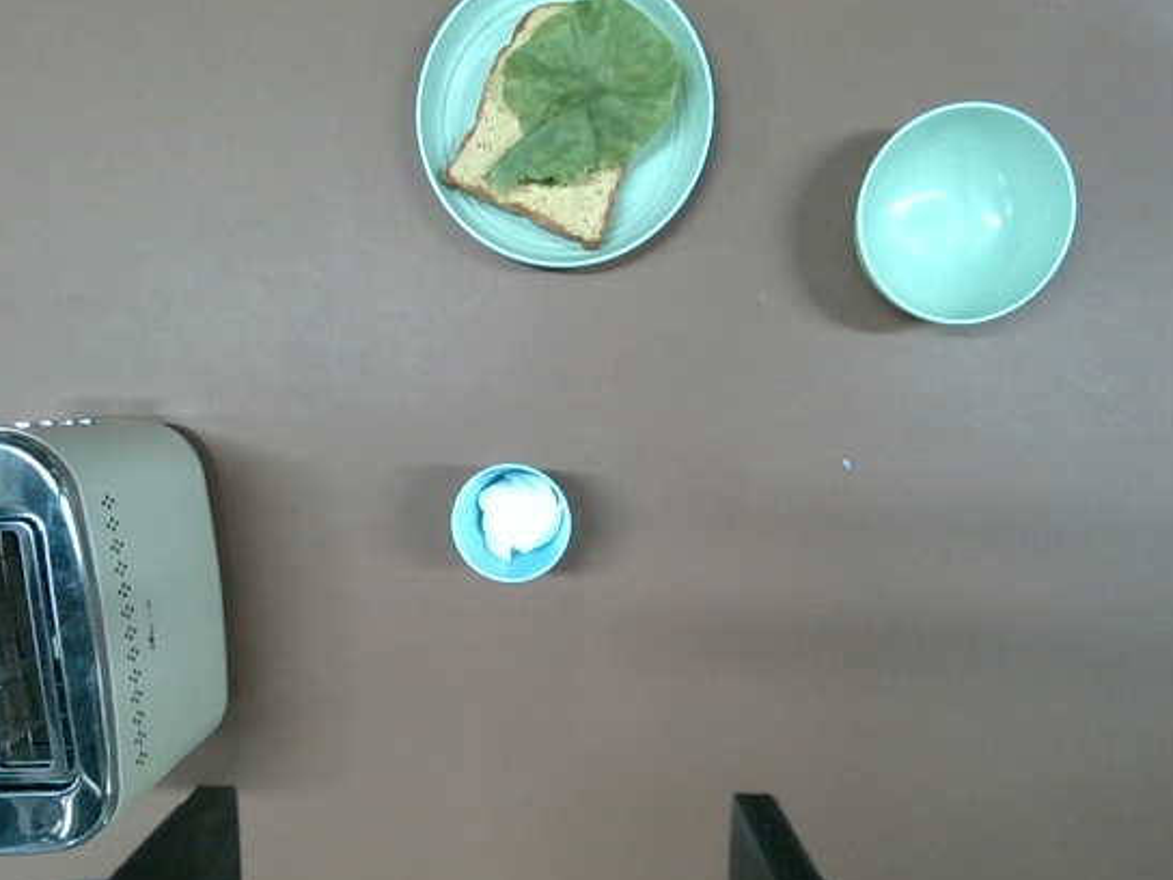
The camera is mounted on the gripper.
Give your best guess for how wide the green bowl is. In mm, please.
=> 133
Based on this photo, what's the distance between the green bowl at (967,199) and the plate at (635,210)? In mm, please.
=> 222
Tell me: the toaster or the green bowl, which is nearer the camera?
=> toaster
